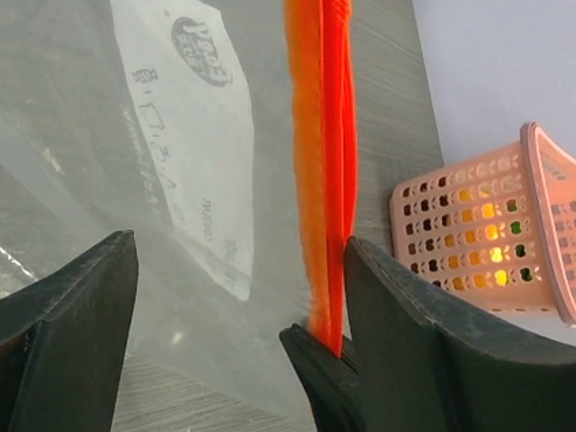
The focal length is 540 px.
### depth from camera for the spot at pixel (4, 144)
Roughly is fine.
about 30 cm

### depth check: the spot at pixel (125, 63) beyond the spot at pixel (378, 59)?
no

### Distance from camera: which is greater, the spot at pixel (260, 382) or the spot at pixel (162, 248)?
the spot at pixel (260, 382)

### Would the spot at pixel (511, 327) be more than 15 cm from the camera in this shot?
no

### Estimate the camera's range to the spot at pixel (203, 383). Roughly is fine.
about 38 cm

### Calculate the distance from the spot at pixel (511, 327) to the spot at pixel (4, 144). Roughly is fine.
about 30 cm

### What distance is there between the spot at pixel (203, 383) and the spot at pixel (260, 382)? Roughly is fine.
about 5 cm

